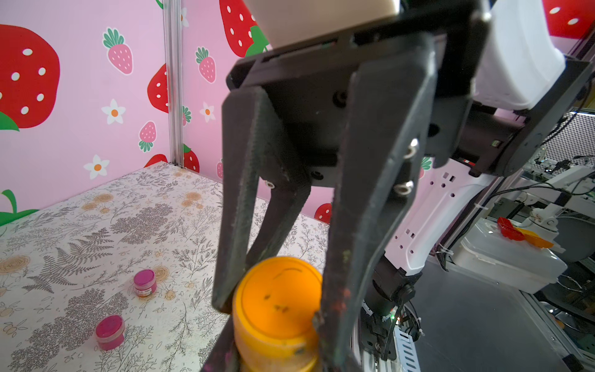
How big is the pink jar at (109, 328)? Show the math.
Physical size ≈ 4.3 cm
Edge pixels: (105, 318), (116, 346)
Size in the image = √((116 - 105)² + (346 - 318)²) = 30 px
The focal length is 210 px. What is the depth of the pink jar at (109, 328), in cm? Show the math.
Distance = focal length × physical size / size in the image = 210 × 4.3 / 30 = 30.1 cm
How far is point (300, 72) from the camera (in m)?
0.074
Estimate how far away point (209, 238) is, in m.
0.524
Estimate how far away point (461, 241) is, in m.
0.635
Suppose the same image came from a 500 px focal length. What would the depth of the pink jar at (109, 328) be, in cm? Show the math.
Distance = focal length × physical size / size in the image = 500 × 4.3 / 30 = 71.7 cm
